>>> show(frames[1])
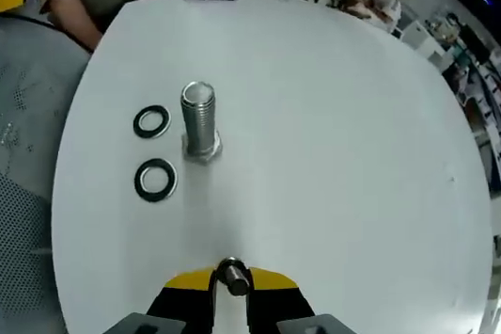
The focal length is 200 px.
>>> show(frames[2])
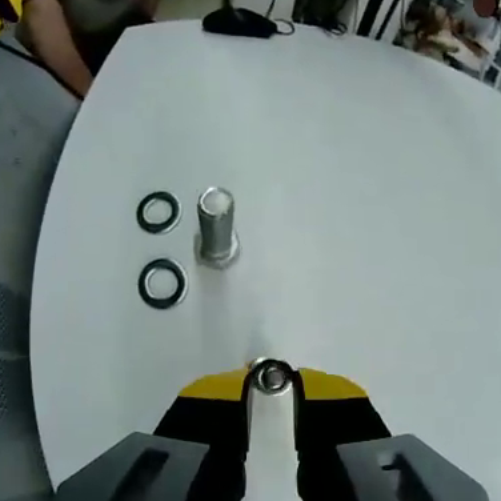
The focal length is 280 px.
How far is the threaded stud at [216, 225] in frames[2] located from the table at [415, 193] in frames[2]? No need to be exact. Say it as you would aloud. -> twenty-one centimetres
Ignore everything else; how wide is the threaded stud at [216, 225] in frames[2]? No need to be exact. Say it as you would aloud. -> two centimetres
